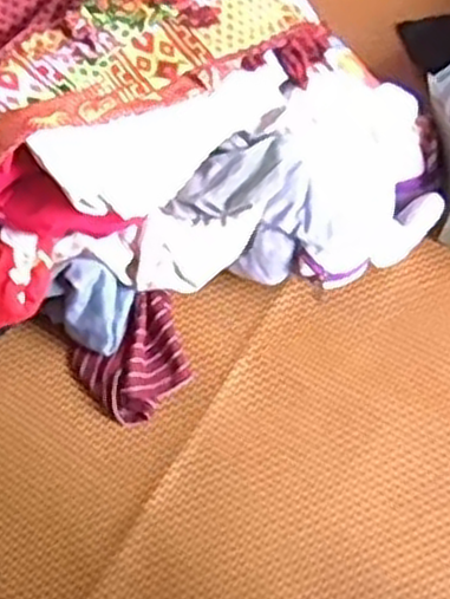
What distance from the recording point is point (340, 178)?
93.5 centimetres

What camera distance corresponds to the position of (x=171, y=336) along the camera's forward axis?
961 mm

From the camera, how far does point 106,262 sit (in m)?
0.920

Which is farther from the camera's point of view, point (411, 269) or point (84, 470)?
point (411, 269)

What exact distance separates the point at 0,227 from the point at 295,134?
0.321 meters

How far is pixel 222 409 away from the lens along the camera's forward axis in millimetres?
936

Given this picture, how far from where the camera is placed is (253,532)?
0.886m

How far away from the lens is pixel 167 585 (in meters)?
0.866

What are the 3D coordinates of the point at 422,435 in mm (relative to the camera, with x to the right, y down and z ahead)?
(202, 139, 929)

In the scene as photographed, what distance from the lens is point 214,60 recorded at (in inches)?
32.61

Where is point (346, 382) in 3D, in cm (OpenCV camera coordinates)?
(12.9, 8.8, 95.8)

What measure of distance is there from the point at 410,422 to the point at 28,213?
44.5 cm

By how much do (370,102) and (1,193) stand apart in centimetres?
41.5

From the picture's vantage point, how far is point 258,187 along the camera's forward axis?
35.69 inches

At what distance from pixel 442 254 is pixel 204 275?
11.06 inches

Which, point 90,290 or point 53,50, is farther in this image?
point 90,290

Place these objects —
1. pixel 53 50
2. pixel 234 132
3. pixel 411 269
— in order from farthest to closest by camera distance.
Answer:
pixel 411 269
pixel 234 132
pixel 53 50

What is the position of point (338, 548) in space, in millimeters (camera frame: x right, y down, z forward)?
(109, 241, 873)

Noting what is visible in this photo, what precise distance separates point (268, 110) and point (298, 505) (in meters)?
0.396

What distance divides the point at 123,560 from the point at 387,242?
0.426 metres

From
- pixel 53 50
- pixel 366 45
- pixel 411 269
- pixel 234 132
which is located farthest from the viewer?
pixel 366 45

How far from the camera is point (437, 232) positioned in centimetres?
102.7

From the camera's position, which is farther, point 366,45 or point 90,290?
point 366,45
